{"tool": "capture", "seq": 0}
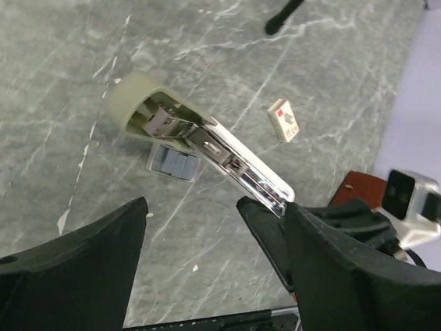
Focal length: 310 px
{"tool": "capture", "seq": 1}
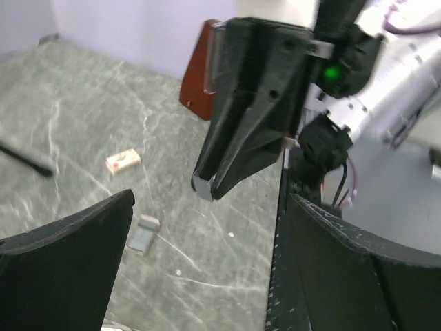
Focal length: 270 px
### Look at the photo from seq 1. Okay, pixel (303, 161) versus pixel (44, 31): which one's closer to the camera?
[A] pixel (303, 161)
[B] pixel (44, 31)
[A] pixel (303, 161)

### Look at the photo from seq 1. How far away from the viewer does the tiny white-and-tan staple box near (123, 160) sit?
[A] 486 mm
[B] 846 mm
[A] 486 mm

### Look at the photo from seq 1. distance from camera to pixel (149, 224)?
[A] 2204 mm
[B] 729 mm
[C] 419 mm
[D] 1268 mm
[C] 419 mm

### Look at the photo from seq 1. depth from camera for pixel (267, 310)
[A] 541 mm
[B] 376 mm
[B] 376 mm

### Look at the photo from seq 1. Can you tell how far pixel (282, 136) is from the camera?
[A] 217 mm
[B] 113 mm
[A] 217 mm

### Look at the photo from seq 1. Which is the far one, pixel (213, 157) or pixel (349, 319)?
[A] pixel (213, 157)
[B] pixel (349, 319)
[A] pixel (213, 157)

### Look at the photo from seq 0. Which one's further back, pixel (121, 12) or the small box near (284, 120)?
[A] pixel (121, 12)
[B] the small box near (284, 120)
[B] the small box near (284, 120)

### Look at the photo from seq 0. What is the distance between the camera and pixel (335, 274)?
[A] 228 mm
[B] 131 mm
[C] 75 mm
[C] 75 mm

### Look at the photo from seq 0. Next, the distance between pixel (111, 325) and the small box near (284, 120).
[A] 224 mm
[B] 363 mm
[B] 363 mm

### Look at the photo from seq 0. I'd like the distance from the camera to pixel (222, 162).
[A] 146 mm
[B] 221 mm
[B] 221 mm

